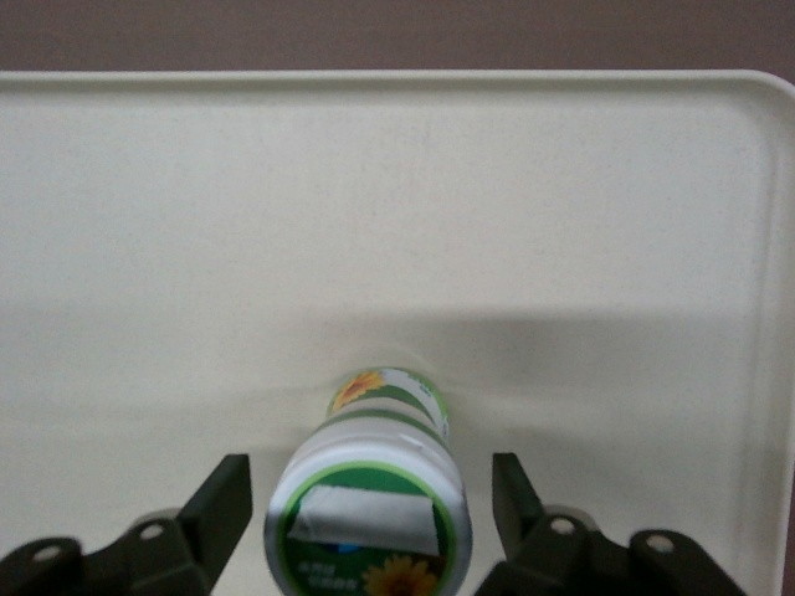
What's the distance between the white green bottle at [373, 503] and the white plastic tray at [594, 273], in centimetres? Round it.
13 centimeters
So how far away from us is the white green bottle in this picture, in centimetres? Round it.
12 centimeters
